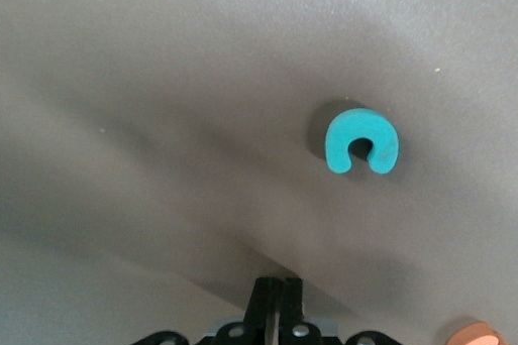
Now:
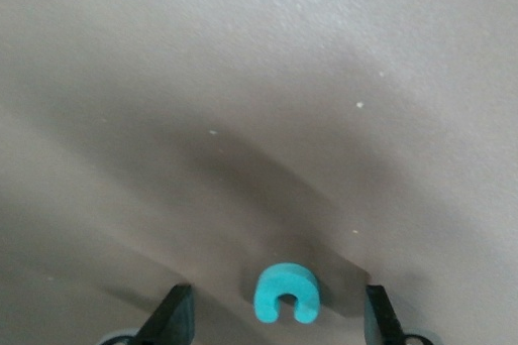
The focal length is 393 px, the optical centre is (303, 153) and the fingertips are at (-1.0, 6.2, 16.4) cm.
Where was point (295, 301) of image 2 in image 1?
[369, 151]
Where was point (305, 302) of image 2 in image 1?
[382, 147]
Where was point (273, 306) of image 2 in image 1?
[346, 153]
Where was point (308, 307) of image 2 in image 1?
[386, 153]
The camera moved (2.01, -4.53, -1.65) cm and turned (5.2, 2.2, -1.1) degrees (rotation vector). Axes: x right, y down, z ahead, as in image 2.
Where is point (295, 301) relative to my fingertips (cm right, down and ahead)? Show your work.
In image 1: (369, 151)
Lens distortion: small
With the camera's turn undone = (369, 151) rotated by (-5.2, -2.2, 1.1) degrees = (353, 188)
Parallax in y = 188 - 301 = -113 px
Pixels from centre = 188 - 153 = 35 px
Depth = (focal length * move down - pixels from centre * move ahead) / parallax = (393 * (-4.53) - 35 * (-1.65)) / (-113) = (-1780.29 - (-57.75)) / (-113) = -1722.54 / (-113) = 15.2 cm
Right of the camera = (x - centre x) * depth / focal length = (295 - 303) * 15.2 / 393 = -0.3 cm
Down from the camera = (y - centre y) * depth / focal length = (301 - 153) * 15.2 / 393 = 5.7 cm
From the fingertips = (right, down, depth) - fingertips = (-0.3, 5.7, 15.2) - (-1.0, 6.2, 16.4) = (0.7, -0.5, -1.2) cm
Would closing now pinch that exact spot? yes
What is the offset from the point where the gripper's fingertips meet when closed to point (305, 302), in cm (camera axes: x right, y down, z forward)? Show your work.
In image 1: (382, 147)
Lens distortion: small
With the camera's turn undone = (382, 147) rotated by (-5.2, -2.2, 1.1) degrees = (366, 184)
Parallax in y = 184 - 302 = -118 px
Pixels from centre = 184 - 153 = 31 px
Depth = (focal length * move down - pixels from centre * move ahead) / parallax = (393 * (-4.53) - 31 * (-1.65)) / (-118) = (-1780.29 - (-51.15)) / (-118) = -1729.14 / (-118) = 14.7 cm
Right of the camera = (x - centre x) * depth / focal length = (305 - 303) * 14.7 / 393 = 0.1 cm
Down from the camera = (y - centre y) * depth / focal length = (302 - 153) * 14.7 / 393 = 5.6 cm
From the fingertips = (right, down, depth) - fingertips = (0.1, 5.6, 14.7) - (-1.0, 6.2, 16.4) = (1.1, -0.6, -1.7) cm
Would closing now pinch that exact spot? yes
